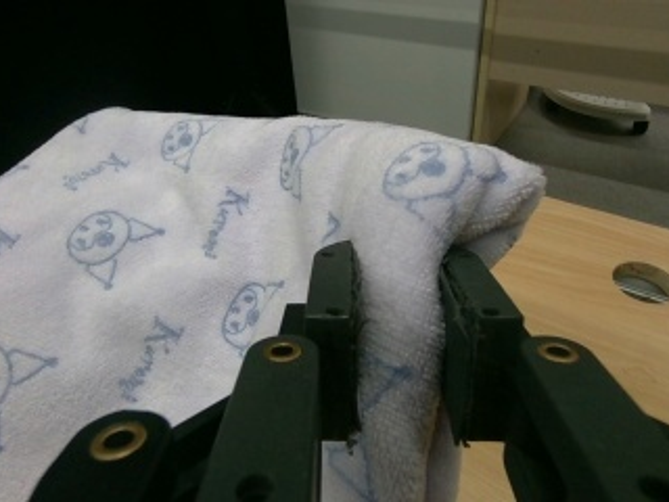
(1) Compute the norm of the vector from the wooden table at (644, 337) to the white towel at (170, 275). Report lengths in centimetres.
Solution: Just about 35.3 centimetres.
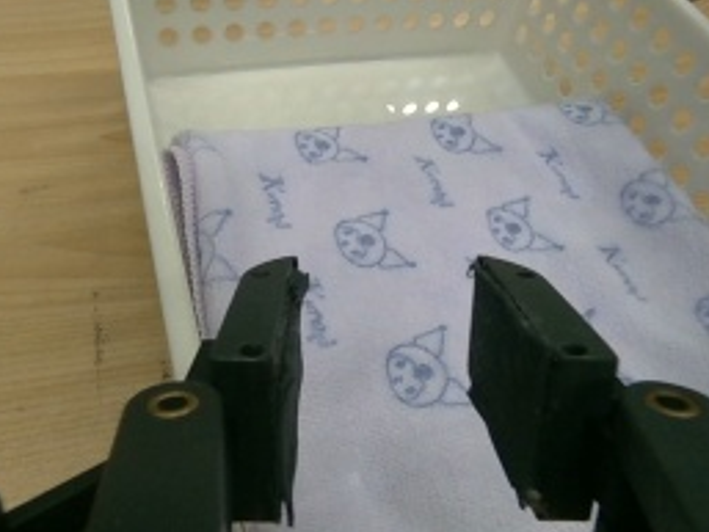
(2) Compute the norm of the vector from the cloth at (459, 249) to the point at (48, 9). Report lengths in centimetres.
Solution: Just about 24.8 centimetres.
